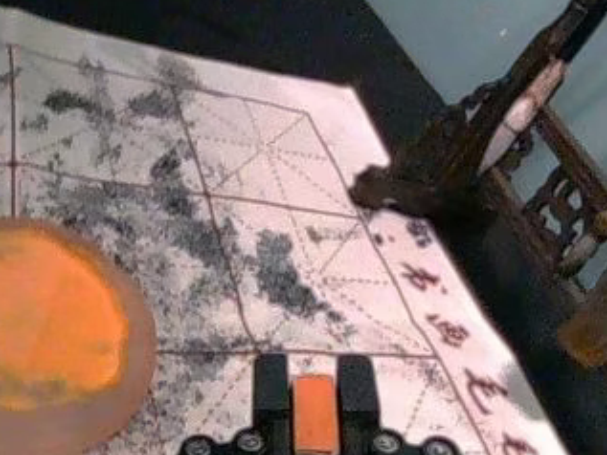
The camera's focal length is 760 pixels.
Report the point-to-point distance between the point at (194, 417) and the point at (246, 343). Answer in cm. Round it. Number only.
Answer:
5
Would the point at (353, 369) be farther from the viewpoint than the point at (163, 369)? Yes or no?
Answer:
no
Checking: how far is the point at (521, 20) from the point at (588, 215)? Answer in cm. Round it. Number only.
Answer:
26
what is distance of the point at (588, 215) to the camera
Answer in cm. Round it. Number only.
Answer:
37
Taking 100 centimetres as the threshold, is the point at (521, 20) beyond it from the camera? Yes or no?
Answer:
no
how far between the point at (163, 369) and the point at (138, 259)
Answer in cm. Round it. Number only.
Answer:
6
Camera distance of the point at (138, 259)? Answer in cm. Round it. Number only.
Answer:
34
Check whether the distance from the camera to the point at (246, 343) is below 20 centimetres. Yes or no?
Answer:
no
